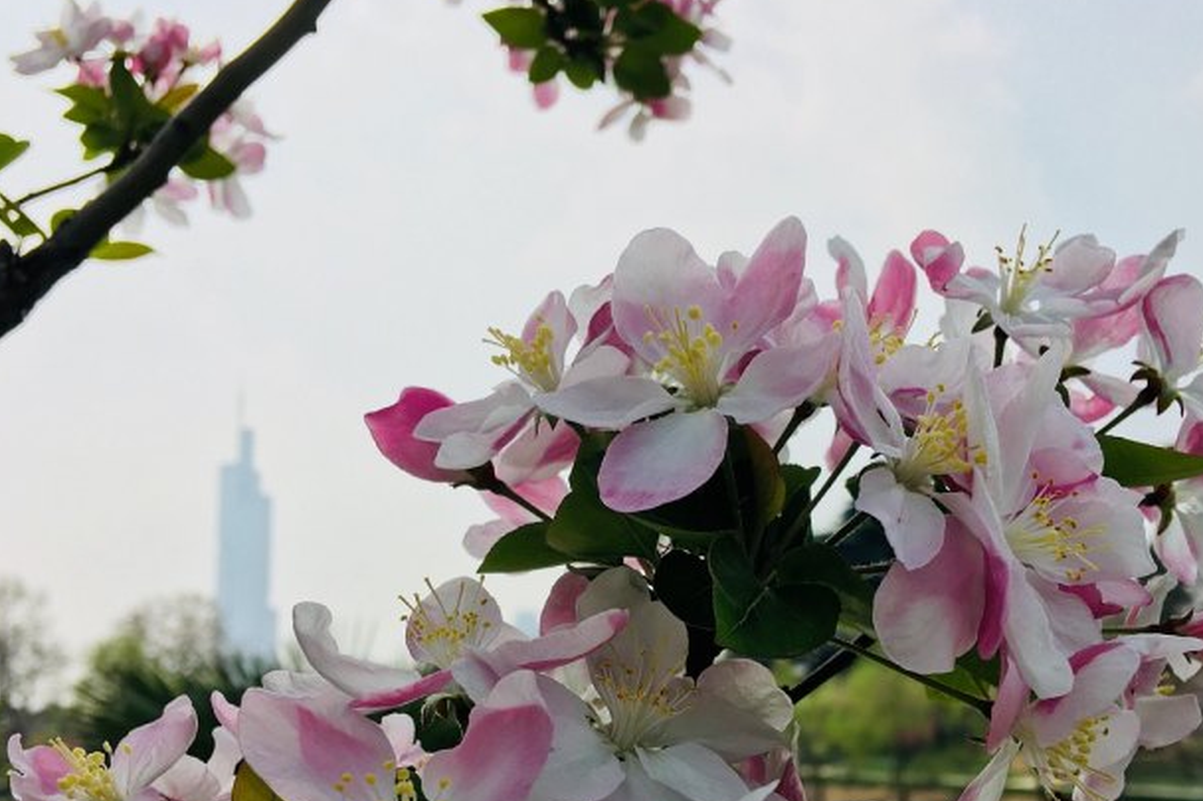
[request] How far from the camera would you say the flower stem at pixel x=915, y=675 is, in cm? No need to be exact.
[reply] 26 cm
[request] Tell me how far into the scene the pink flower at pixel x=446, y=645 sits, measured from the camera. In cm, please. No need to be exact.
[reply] 28 cm
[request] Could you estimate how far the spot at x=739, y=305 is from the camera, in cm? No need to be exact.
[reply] 27 cm
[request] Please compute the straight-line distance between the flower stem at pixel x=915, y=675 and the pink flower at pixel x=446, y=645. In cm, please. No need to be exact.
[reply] 6 cm
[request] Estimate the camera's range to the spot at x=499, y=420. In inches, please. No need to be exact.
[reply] 11 in
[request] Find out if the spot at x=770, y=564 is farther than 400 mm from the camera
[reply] No
